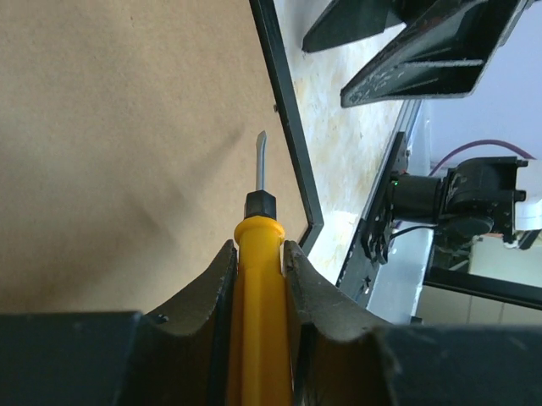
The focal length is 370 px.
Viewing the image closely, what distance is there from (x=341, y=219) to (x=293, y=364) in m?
0.290

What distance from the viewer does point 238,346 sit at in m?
0.099

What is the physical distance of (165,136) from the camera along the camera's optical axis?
5.80 inches

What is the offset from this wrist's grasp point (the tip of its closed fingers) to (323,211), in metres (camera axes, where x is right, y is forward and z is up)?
(0.051, 0.180, 0.012)

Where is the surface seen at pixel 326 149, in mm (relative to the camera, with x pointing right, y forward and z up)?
(48, 318, 46)

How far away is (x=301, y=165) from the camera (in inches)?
9.90

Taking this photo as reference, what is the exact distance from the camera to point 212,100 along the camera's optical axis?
0.170 meters

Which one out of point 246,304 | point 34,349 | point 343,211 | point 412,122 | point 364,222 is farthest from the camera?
point 412,122

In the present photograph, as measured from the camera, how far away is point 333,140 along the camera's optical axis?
32.8 cm

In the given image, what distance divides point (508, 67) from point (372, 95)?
538 mm

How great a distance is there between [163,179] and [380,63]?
136mm

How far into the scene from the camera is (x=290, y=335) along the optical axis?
98 millimetres

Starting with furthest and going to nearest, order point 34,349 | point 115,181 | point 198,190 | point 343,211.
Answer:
point 343,211
point 198,190
point 115,181
point 34,349

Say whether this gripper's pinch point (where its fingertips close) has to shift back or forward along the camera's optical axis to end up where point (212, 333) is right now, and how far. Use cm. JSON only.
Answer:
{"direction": "back", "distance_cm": 7.4}

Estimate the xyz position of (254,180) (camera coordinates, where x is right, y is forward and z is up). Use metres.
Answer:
(-0.010, 0.207, 0.013)

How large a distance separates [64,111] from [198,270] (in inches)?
3.68

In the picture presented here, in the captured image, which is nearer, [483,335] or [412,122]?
[483,335]

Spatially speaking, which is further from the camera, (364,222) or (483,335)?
(364,222)

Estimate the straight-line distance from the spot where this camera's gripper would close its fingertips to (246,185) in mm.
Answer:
60

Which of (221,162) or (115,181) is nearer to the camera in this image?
(115,181)

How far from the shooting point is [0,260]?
10.0cm

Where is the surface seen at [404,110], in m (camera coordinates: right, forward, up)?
(0.203, 0.560, 0.141)

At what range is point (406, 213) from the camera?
1.536 ft

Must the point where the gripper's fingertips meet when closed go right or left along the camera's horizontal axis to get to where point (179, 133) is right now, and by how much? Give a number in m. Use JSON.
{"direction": "left", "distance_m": 0.035}

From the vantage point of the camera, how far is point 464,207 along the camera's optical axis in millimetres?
415

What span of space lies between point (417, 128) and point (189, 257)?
568 mm

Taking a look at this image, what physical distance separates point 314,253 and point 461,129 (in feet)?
1.855
